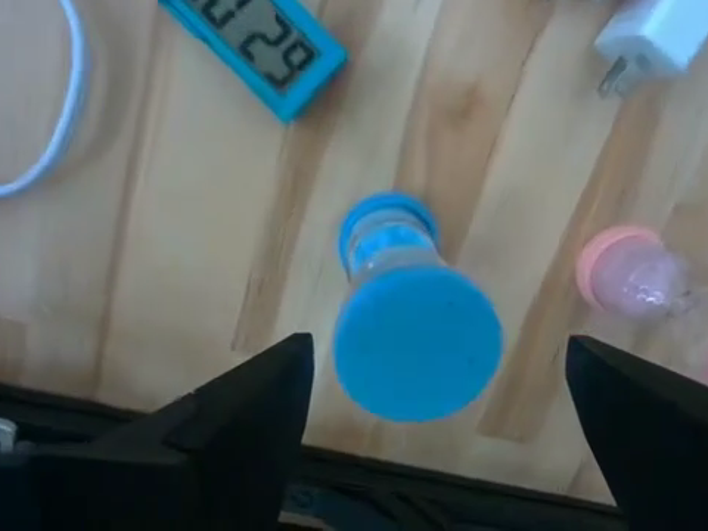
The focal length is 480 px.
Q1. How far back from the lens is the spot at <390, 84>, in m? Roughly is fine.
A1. approx. 0.20 metres

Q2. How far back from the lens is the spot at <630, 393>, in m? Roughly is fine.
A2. approx. 0.08 metres

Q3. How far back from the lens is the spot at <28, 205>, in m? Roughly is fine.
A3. approx. 0.21 metres

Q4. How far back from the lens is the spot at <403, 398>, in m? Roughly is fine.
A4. approx. 0.13 metres

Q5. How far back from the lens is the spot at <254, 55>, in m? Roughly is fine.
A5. approx. 0.19 metres

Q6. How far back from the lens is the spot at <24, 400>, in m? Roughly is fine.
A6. approx. 0.22 metres

